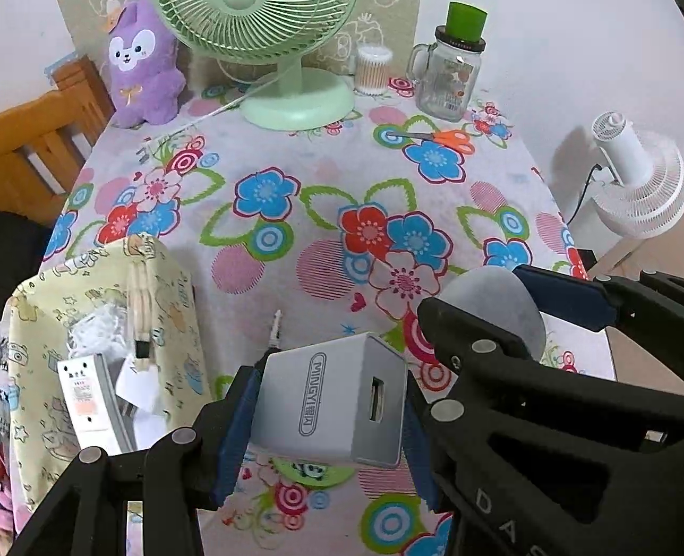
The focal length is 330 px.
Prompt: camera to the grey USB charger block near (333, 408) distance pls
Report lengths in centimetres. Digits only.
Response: 8.5

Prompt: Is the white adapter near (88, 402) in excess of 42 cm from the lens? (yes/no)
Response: no

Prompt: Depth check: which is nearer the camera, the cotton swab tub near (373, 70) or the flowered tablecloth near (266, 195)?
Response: flowered tablecloth

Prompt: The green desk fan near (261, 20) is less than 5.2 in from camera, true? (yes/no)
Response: no

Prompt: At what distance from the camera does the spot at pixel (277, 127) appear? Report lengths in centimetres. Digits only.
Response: 41.0

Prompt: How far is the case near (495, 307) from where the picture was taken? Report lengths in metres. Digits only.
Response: 0.121

